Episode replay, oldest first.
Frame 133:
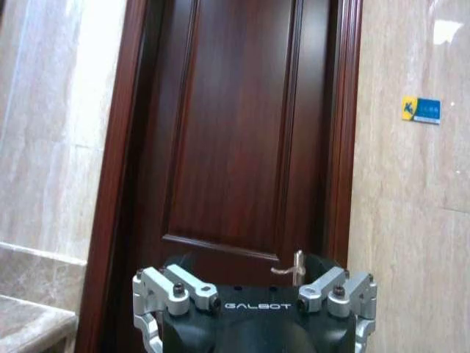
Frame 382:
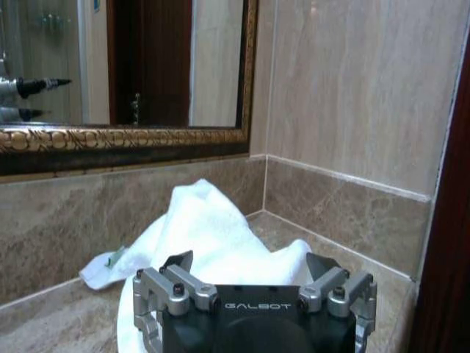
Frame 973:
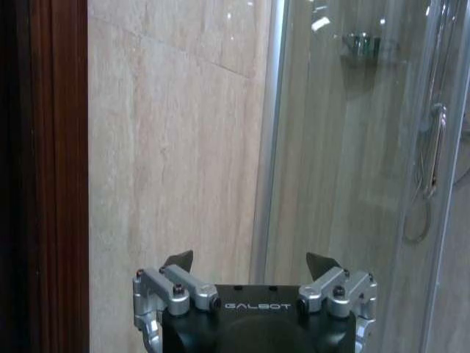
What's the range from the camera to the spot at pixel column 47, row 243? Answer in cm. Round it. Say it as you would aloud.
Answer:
thirty-six centimetres
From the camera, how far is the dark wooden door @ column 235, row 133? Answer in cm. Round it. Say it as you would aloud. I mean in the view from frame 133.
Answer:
ninety-one centimetres
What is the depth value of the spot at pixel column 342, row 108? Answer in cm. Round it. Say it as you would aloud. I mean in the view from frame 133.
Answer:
seventy-nine centimetres
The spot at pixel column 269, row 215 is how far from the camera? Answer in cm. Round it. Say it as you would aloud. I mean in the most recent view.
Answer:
seventy-eight centimetres
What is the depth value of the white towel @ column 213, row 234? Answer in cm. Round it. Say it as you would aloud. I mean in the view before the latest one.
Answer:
thirty-four centimetres
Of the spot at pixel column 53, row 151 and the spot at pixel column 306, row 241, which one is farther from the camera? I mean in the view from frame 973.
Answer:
the spot at pixel column 306, row 241
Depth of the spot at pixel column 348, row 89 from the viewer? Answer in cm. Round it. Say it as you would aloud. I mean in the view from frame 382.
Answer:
fifty-two centimetres
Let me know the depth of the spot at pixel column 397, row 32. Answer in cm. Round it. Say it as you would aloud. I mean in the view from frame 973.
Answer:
fifty-six centimetres
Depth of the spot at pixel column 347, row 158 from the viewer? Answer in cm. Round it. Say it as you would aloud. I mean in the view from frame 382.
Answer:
fifty-three centimetres
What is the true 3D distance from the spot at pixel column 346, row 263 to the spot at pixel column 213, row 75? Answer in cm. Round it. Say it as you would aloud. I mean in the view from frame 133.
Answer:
sixty-nine centimetres
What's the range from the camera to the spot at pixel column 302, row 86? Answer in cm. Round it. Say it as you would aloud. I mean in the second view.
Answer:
sixty centimetres
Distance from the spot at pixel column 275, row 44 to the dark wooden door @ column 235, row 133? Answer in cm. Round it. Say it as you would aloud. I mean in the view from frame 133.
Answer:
thirty-one centimetres
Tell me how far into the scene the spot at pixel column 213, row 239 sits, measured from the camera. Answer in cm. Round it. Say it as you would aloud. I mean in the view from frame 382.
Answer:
thirty-four centimetres
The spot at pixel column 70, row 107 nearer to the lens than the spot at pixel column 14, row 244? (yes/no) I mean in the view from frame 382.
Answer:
no
